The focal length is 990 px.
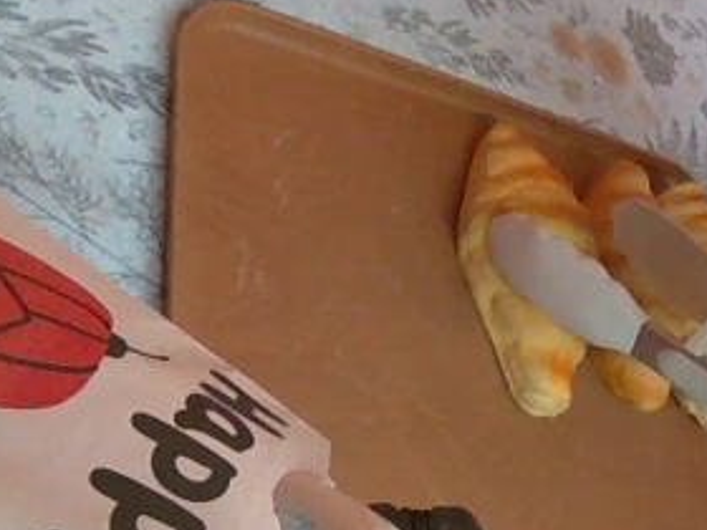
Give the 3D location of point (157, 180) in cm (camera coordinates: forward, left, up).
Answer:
(40.8, 8.0, 3.5)

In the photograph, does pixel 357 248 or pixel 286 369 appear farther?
pixel 357 248

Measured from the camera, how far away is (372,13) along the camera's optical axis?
520 millimetres

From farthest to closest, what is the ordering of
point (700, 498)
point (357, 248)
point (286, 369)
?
1. point (700, 498)
2. point (357, 248)
3. point (286, 369)

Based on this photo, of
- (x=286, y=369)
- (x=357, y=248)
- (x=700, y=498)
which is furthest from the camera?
(x=700, y=498)

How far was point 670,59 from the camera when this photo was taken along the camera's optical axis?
27.37 inches

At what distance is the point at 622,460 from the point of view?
1.693 ft

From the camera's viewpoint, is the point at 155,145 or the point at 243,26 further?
the point at 243,26

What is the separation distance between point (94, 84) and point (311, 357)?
0.473 feet

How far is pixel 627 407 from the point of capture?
1.749ft

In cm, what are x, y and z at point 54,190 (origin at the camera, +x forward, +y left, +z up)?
(38.0, 11.4, 2.9)

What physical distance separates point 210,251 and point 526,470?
18.7cm

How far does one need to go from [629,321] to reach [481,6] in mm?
240

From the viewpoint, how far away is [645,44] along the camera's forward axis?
0.680 meters

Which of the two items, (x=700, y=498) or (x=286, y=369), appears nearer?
(x=286, y=369)

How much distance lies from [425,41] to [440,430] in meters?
0.217

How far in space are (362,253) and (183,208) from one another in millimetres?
90

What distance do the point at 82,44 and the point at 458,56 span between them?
0.226 m

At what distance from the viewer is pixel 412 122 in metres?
0.504

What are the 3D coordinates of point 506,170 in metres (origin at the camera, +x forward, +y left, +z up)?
(0.490, -0.077, 0.048)

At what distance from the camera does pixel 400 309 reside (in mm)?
458

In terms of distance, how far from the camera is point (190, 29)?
43.6cm

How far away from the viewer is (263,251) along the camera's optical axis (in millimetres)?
423
